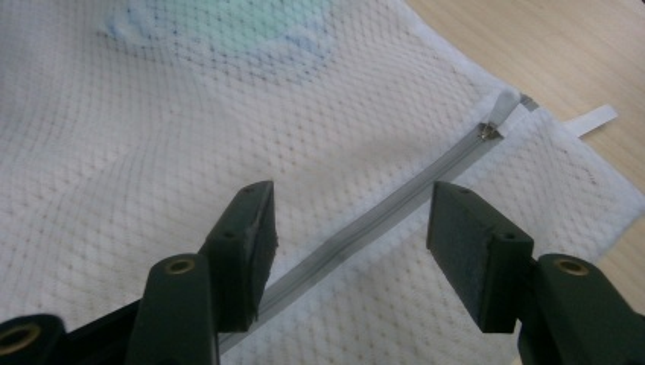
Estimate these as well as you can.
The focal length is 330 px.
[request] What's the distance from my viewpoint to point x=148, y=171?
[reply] 17.3 centimetres
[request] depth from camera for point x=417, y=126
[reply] 18.9 centimetres
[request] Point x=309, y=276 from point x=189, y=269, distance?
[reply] 9.6 centimetres
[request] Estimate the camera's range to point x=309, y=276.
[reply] 15.6 centimetres
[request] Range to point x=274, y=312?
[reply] 14.9 centimetres
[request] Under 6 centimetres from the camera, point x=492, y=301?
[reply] no
